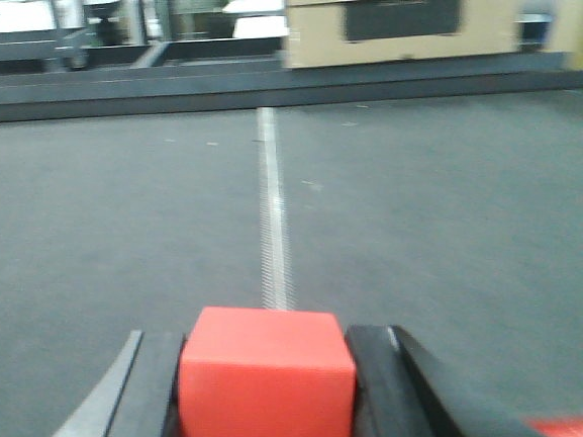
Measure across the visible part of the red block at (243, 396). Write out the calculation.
Physical span ≈ 3.2 cm
Opposite edges: (179, 396), (353, 396)
Span in pixels = 353 - 179 = 174 px
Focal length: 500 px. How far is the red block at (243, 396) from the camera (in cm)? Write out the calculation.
Distance = focal length · physical span / span in pixels = 500 · 3.2 / 174 = 9.2 cm
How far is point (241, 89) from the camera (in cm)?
103.1
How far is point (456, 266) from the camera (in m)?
0.557
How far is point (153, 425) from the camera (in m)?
0.081
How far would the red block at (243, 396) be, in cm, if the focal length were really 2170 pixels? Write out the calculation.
Distance = focal length · physical span / span in pixels = 2170 · 3.2 / 174 = 39.9 cm
